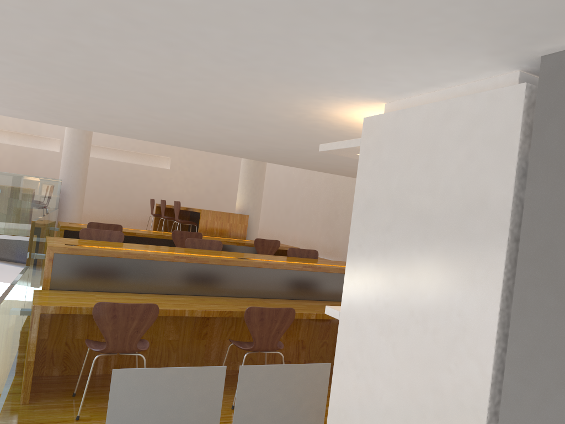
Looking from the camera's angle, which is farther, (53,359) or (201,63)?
(53,359)

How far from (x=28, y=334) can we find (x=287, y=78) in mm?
3047

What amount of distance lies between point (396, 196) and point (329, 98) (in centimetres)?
24

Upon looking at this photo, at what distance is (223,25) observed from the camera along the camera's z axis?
624 millimetres

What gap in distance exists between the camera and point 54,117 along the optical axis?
62.5 inches

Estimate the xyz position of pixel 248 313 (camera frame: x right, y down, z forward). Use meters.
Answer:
(-0.23, 0.69, 3.32)

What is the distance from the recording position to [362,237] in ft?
2.90

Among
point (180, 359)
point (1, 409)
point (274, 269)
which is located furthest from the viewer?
point (274, 269)

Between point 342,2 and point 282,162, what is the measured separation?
5.14 feet

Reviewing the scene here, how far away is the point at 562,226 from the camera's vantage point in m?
0.55

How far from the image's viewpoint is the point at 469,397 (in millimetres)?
636

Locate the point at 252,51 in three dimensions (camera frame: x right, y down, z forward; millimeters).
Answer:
(-44, -232, 710)

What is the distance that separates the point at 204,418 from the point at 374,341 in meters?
1.44

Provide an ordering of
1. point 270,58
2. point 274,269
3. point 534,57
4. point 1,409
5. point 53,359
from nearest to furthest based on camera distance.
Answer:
point 534,57, point 270,58, point 1,409, point 53,359, point 274,269

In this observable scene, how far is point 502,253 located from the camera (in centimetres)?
62

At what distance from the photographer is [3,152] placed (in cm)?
923

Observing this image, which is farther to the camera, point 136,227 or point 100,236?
point 136,227

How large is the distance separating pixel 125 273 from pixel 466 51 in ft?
11.4

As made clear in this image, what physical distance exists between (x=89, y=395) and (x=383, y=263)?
3.02 m

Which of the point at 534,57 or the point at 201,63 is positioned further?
the point at 201,63

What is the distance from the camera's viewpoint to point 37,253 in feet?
12.4

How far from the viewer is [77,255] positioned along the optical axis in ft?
11.7

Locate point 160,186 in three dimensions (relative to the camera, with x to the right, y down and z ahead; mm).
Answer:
(-2626, -542, 10563)
